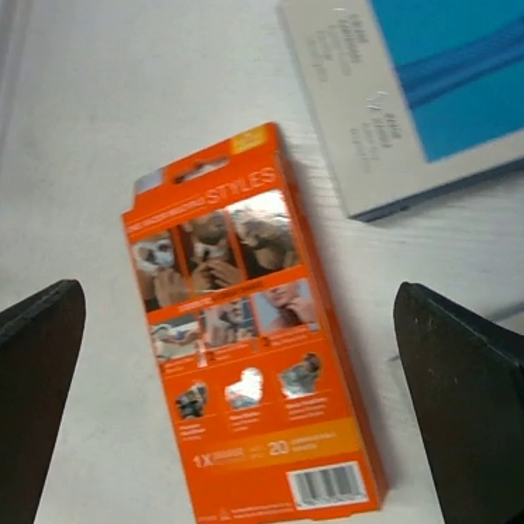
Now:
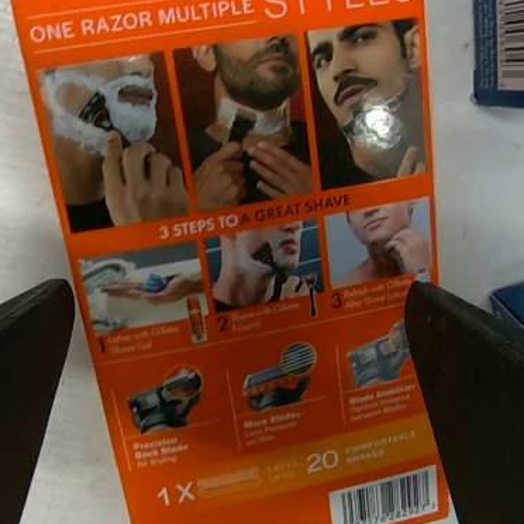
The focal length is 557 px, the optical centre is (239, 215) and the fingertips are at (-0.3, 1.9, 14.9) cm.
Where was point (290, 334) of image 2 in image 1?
[245, 362]
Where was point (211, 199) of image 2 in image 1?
[198, 290]
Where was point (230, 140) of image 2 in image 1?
[202, 261]
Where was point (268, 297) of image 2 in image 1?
[230, 341]
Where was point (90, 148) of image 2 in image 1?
[149, 273]
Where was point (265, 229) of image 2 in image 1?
[223, 304]
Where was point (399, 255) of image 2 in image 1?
[295, 313]
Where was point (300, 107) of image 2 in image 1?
[231, 241]
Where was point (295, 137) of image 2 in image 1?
[230, 255]
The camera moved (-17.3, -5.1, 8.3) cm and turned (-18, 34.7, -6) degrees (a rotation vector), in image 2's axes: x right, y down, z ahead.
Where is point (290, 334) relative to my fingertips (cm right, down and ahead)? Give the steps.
In image 1: (245, 362)
Lens distortion: small
With the camera's turn undone = (245, 362) rotated by (18, -34.7, 6) degrees = (-143, 169)
Shift in x = -143 - 290 = -433 px
Pixels from centre = -143 - 239 = -382 px
Depth = (focal length * move right - pixels from centre * move ahead) / shift = (557 * (-17.3) - (-382) * 8.3) / (-433) = (-9636.1 - (-3170.6)) / (-433) = -6465.5 / (-433) = 14.9 cm
Right of the camera = (x - centre x) * depth / focal length = (290 - 239) * 14.9 / 557 = 1.4 cm
Down from the camera = (y - centre y) * depth / focal length = (334 - 215) * 14.9 / 557 = 3.2 cm
From the fingertips = (right, down, depth) - fingertips = (1.4, 3.2, 14.9) - (-0.3, 1.9, 14.9) = (1.7, 1.3, 0.0) cm
Would closing now pinch that exact spot? yes
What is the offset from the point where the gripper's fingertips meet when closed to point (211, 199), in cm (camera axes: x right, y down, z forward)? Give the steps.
In image 1: (198, 290)
Lens distortion: small
With the camera's turn undone = (198, 290) rotated by (18, -34.7, 6) degrees = (-216, 75)
Shift in x = -216 - 211 = -427 px
Pixels from centre = -216 - 239 = -455 px
Depth = (focal length * move right - pixels from centre * move ahead) / shift = (557 * (-17.3) - (-455) * 8.3) / (-427) = (-9636.1 - (-3776.5)) / (-427) = -5859.6 / (-427) = 13.7 cm
Right of the camera = (x - centre x) * depth / focal length = (211 - 239) * 13.7 / 557 = -0.7 cm
Down from the camera = (y - centre y) * depth / focal length = (199 - 215) * 13.7 / 557 = -0.4 cm
From the fingertips = (right, down, depth) - fingertips = (-0.7, -0.4, 13.7) - (-0.3, 1.9, 14.9) = (-0.4, -2.3, -1.2) cm
Would closing now pinch that exact spot? no
